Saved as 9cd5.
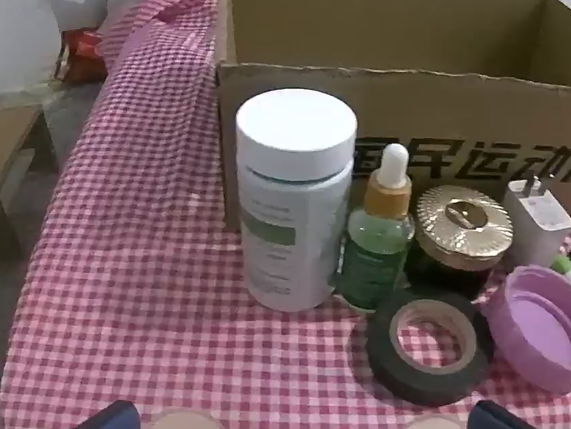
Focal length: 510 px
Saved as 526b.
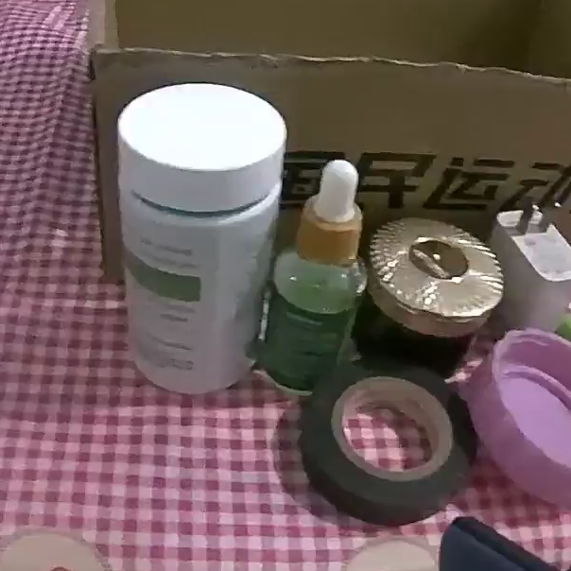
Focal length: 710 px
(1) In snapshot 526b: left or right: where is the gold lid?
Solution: right
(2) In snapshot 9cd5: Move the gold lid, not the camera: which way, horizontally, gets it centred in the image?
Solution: left
